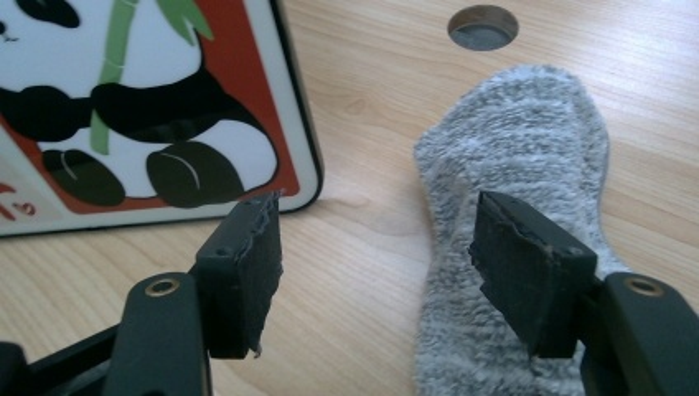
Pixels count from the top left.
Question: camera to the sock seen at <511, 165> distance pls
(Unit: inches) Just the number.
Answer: 5.2

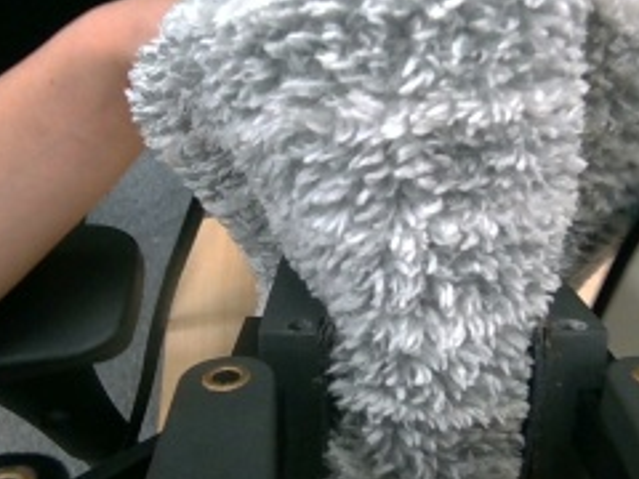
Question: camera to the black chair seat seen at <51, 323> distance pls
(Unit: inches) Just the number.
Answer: 12.5

